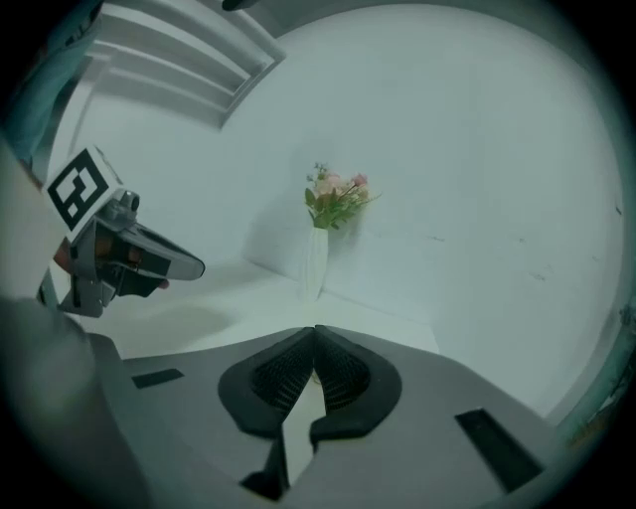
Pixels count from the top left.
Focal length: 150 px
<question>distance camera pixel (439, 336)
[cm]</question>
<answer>about 32.6cm</answer>
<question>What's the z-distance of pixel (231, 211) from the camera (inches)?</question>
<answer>about 28.8in</answer>
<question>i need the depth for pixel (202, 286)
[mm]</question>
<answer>about 382mm</answer>
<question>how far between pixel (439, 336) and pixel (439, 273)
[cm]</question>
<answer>about 18.6cm</answer>
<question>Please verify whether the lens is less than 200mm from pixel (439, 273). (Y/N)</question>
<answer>N</answer>
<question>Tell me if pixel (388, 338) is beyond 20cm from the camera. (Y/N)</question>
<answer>Y</answer>
